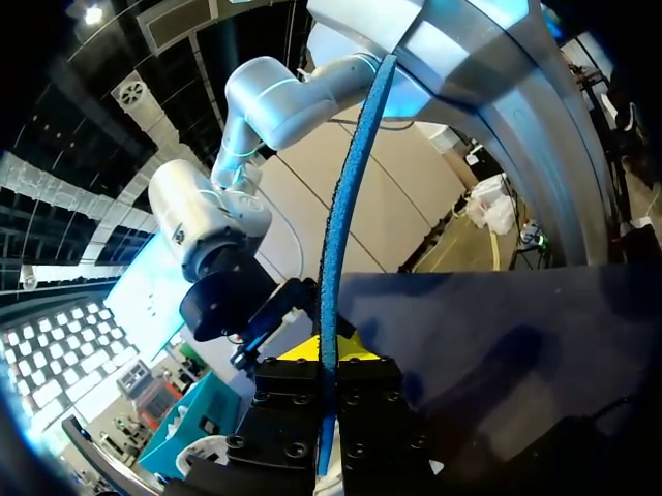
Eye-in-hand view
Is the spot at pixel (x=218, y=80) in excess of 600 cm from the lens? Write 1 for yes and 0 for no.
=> 0
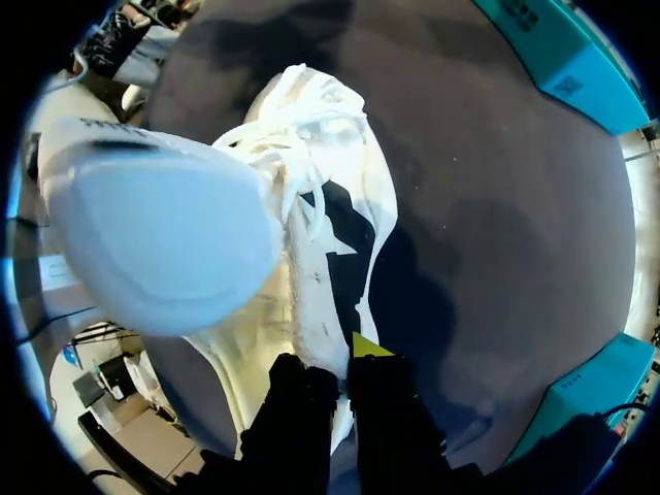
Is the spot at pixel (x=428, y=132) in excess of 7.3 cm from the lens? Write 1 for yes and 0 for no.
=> 1
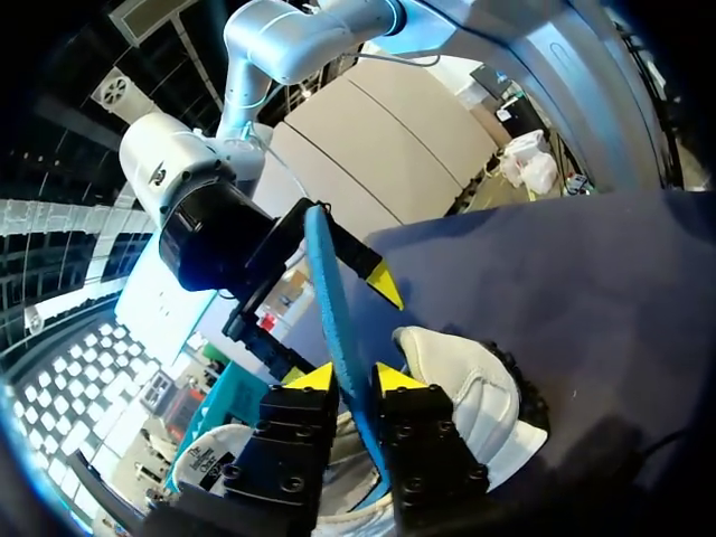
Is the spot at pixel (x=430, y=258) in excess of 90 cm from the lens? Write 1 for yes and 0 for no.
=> 0
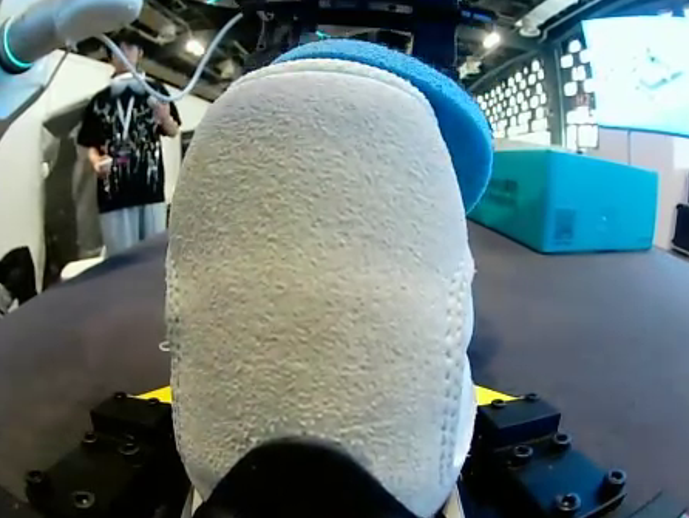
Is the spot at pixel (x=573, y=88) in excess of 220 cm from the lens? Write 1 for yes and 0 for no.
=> 1
